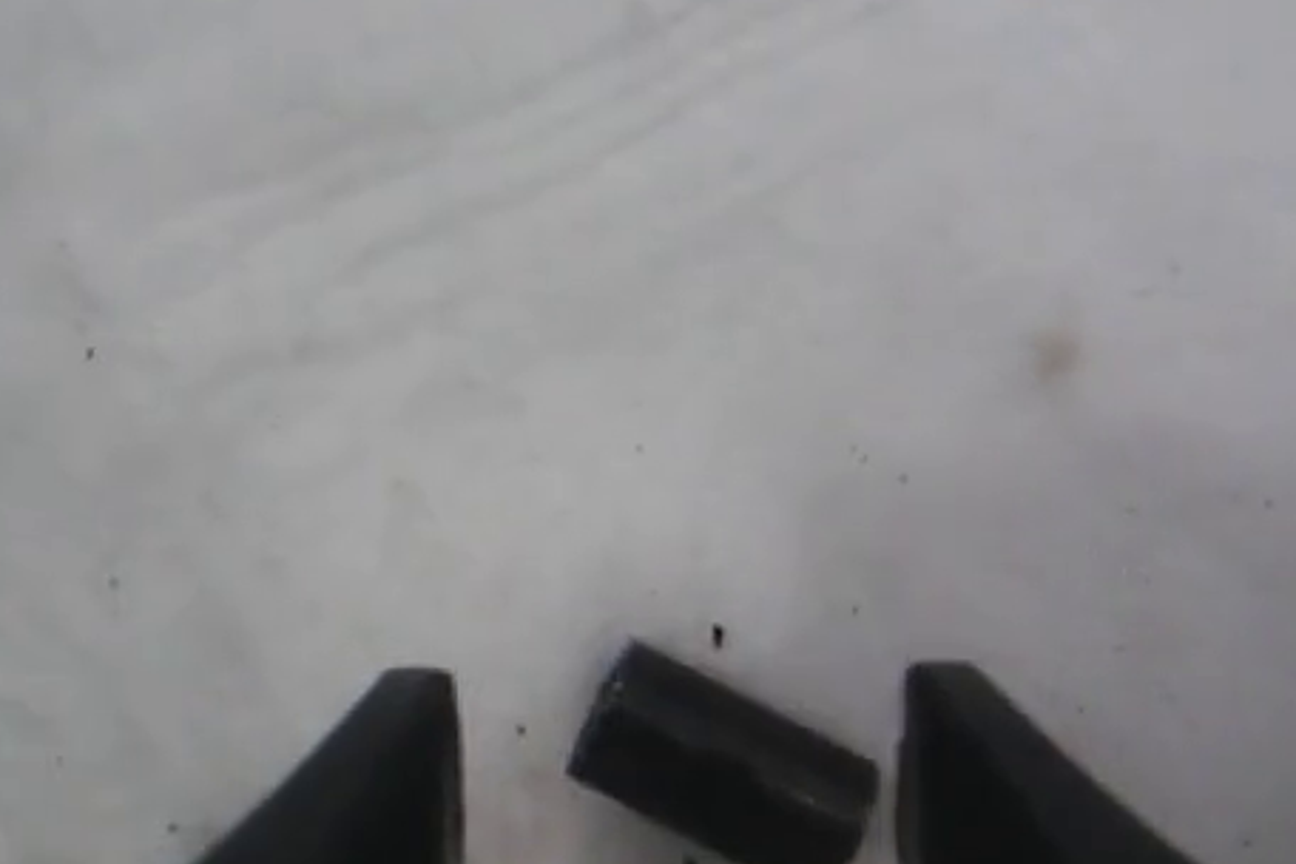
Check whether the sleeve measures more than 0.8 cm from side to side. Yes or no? yes
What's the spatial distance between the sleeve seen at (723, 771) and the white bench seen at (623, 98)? Close to 8.4 cm.
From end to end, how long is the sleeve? Probably 3.6 cm.
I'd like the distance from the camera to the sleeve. The sleeve sits about 16.5 cm away.
